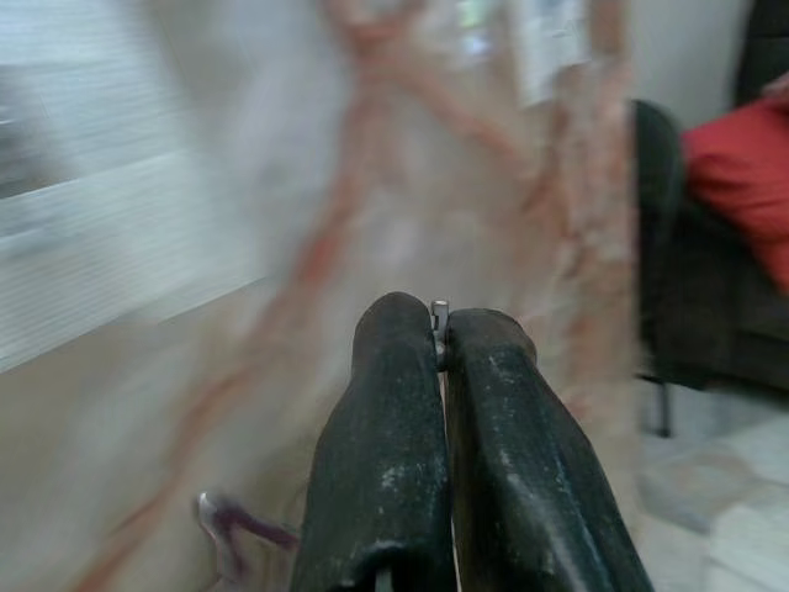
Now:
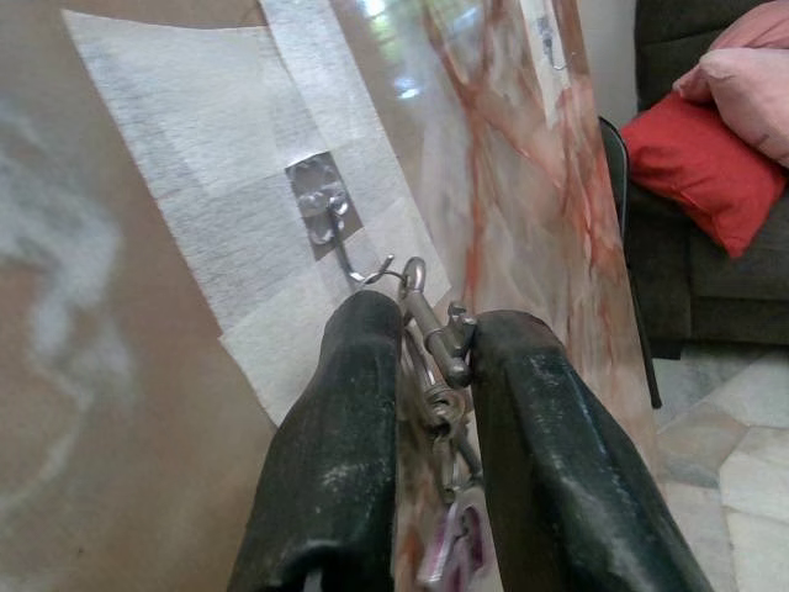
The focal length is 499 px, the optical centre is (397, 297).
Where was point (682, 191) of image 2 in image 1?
[743, 211]
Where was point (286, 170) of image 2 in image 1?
out of view
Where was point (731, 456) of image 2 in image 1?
[733, 507]
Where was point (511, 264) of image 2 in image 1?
[399, 259]
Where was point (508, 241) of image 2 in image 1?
[403, 231]
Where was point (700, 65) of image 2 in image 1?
out of view
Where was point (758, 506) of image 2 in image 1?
[748, 565]
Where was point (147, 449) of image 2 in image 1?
out of view
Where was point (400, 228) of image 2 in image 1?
[158, 191]
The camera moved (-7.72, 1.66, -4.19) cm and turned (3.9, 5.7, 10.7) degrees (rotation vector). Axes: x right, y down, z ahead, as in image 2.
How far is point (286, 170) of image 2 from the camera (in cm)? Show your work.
Same point in image 1: out of view, so can't triangulate
Depth by eye: about 12.2 cm
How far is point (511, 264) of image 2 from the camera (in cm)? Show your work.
Same point in image 1: (399, 259)
Lens distortion: small
Corrected for the turn = (399, 259) rotated by (-3.9, -5.7, -10.7) degrees = (346, 298)
Parallax in x = 346 - 511 = -165 px
Pixels from centre = 346 - 397 = -51 px
Depth = (focal length * move right - pixels from centre * move ahead) / parallax = (499 * (-7.72) - (-51) * (-4.19)) / (-165) = (-3852.28 - 213.69) / (-165) = -4065.97 / (-165) = 24.6 cm
